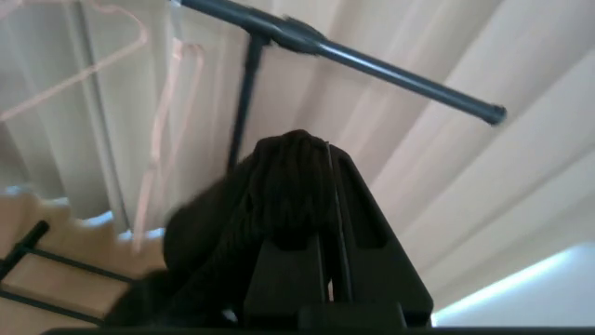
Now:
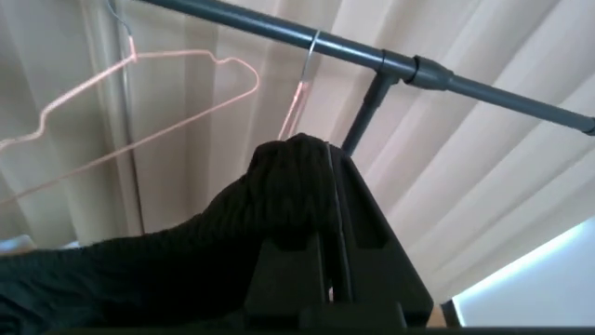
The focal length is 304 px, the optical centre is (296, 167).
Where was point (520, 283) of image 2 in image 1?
[509, 302]
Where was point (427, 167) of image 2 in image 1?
[397, 161]
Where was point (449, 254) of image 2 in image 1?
[433, 261]
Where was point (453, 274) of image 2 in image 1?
[440, 283]
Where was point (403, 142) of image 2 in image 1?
[368, 131]
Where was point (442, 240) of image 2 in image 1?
[425, 244]
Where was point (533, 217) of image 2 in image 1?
[523, 230]
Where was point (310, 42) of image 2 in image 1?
out of view
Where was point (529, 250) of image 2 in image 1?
[522, 268]
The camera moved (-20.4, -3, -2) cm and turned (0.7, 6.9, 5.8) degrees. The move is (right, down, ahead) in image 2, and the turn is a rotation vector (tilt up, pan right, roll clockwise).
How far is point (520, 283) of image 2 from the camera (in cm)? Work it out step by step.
Match in image 1: (509, 302)
Lens distortion: small
Without the rotation = (509, 302) rotated by (-0.7, -6.9, -5.8) degrees = (471, 277)
Parallax in x = 471 - 520 = -49 px
Pixels from centre = 471 - 296 = 175 px
Depth = (focal length · move right - pixels from centre · move ahead) / parallax = (304 · (-20.4) - 175 · (-2)) / (-49) = (-6201.6 - (-350)) / (-49) = -5851.6 / (-49) = 119.4 cm
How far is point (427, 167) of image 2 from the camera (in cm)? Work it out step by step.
Match in image 1: (397, 161)
Lens distortion: small
Without the rotation = (397, 161) rotated by (-0.7, -6.9, -5.8) degrees = (357, 157)
Parallax in x = 357 - 427 = -70 px
Pixels from centre = 357 - 296 = 61 px
Depth = (focal length · move right - pixels from centre · move ahead) / parallax = (304 · (-20.4) - 61 · (-2)) / (-70) = (-6201.6 - (-122)) / (-70) = -6079.6 / (-70) = 86.9 cm
